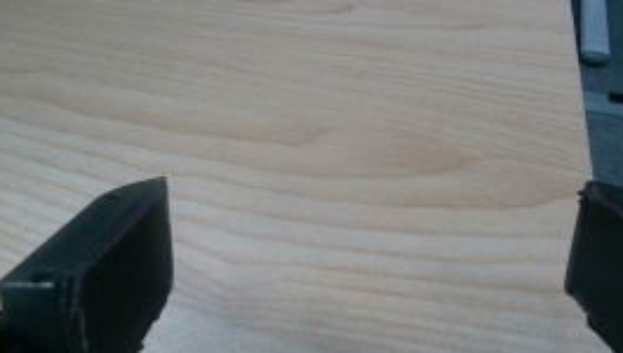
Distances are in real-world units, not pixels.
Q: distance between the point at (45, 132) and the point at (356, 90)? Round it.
~12 centimetres.
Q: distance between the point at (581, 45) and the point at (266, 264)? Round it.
~143 centimetres.
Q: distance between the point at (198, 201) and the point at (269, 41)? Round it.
~10 centimetres.
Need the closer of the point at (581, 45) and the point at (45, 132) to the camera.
The point at (45, 132).
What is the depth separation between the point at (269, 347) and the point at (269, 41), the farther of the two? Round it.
~11 centimetres.
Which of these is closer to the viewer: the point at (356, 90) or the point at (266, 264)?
The point at (266, 264).
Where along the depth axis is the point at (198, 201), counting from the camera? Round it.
~17 centimetres.
